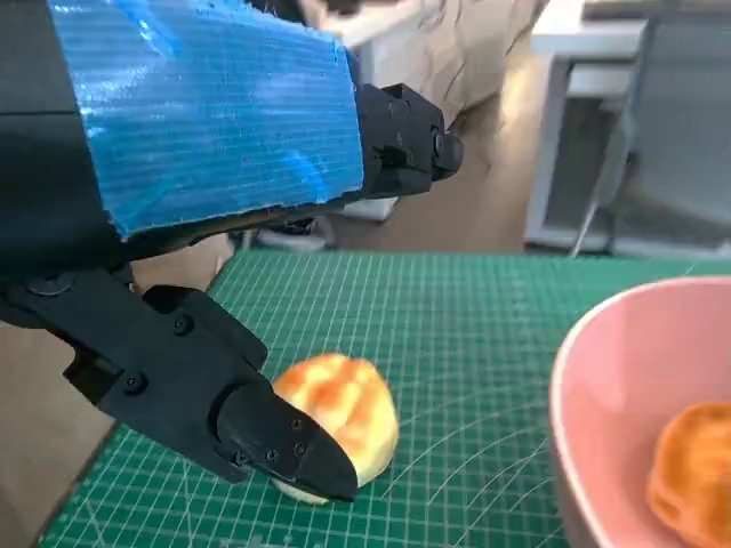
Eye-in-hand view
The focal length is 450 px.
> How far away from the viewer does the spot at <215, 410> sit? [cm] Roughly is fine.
Its depth is about 8 centimeters.
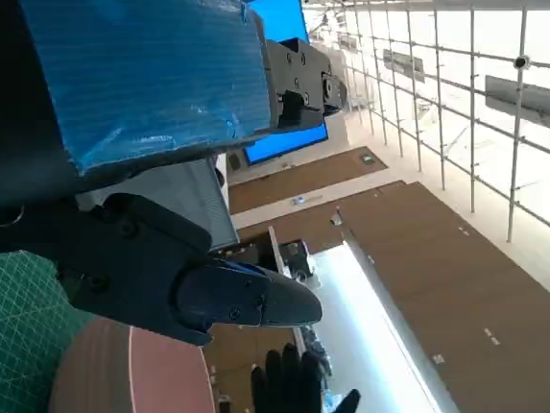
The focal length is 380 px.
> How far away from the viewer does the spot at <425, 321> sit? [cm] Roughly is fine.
Its depth is about 256 centimeters.
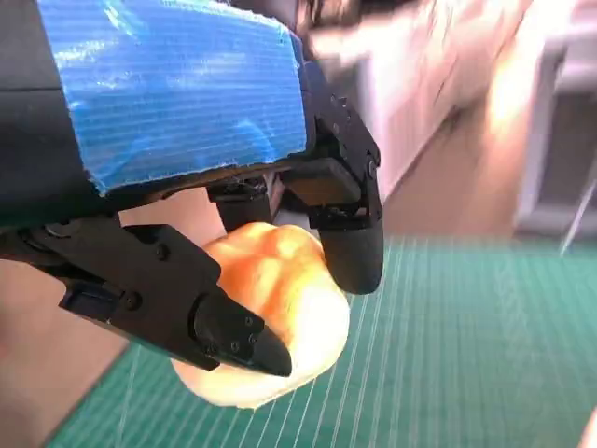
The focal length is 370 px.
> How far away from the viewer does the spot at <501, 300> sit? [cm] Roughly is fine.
Its depth is about 24 centimeters.
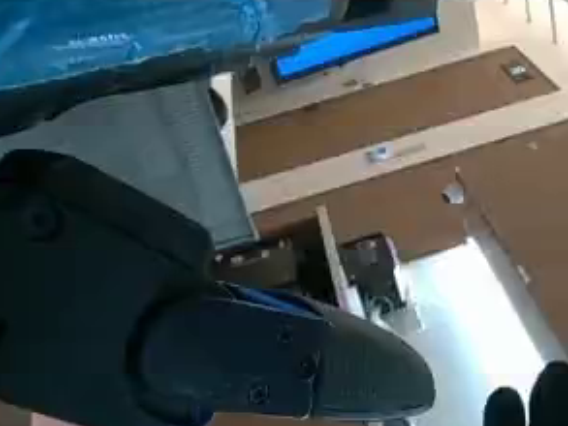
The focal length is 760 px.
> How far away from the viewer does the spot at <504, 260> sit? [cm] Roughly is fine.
Its depth is about 337 centimeters.
